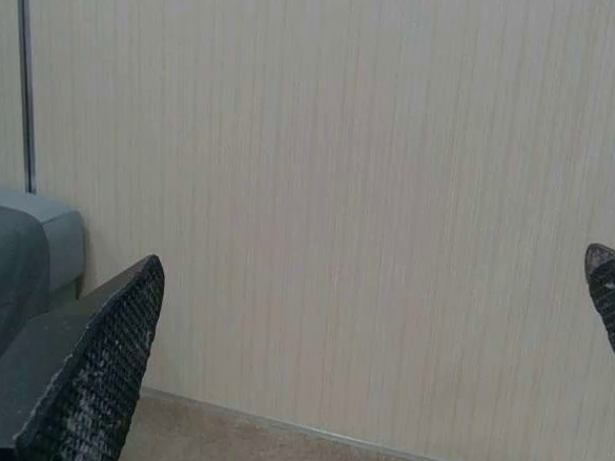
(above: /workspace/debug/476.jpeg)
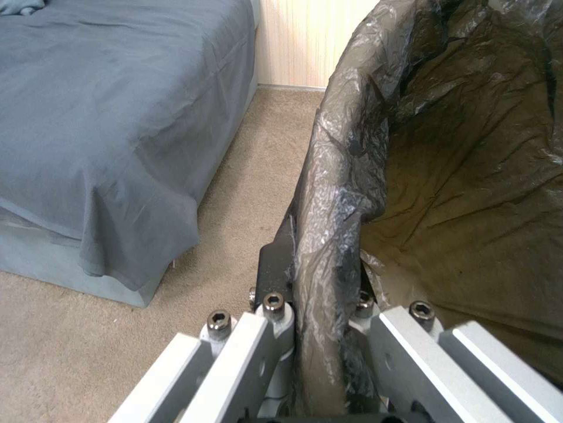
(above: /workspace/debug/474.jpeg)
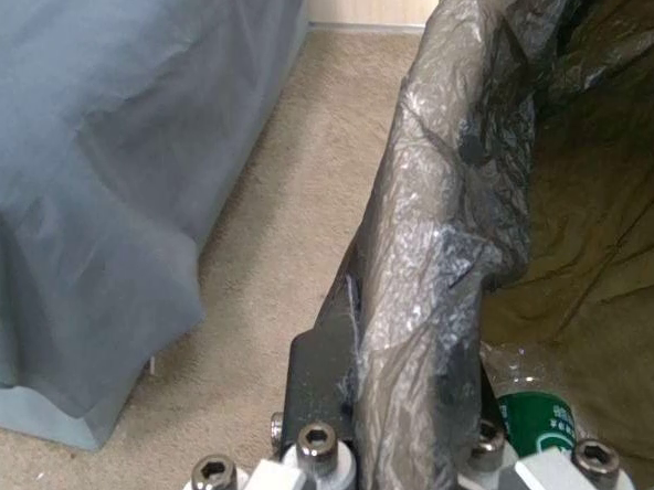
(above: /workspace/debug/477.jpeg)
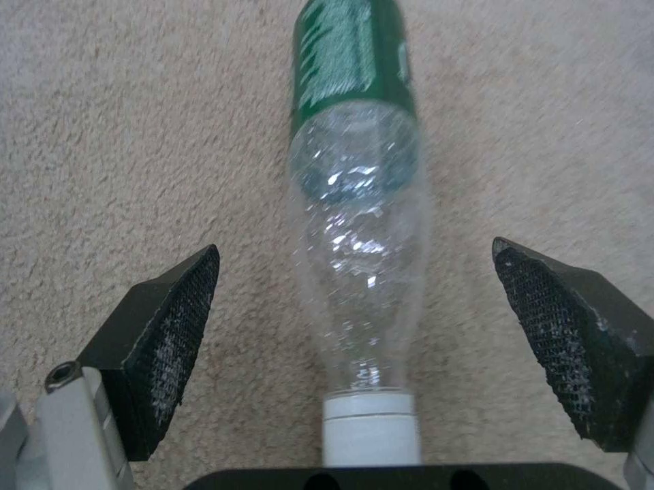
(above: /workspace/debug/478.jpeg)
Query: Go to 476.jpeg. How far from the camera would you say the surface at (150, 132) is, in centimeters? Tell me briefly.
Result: The camera is 96.7 cm from the surface at (150, 132).
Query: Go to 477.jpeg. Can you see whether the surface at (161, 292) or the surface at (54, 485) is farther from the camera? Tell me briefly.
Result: The surface at (54, 485), I'd say.
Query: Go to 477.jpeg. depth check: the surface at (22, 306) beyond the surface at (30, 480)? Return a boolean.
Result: False
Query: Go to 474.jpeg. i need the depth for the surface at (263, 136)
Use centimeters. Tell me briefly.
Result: The surface at (263, 136) sits about 87.7 cm away.
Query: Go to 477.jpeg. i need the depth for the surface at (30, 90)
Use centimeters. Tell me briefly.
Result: It's 37.3 cm away.
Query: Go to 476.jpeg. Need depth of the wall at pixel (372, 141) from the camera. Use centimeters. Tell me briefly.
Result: I'd say 86.5 cm.
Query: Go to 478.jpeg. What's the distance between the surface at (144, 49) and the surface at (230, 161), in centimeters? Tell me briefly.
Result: They're about 8.2 cm apart.
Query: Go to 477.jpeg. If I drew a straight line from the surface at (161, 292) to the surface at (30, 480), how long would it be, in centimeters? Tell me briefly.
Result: I'd say 24.0 cm.
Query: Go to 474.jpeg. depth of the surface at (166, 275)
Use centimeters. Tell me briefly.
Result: The surface at (166, 275) sits about 60.5 cm away.
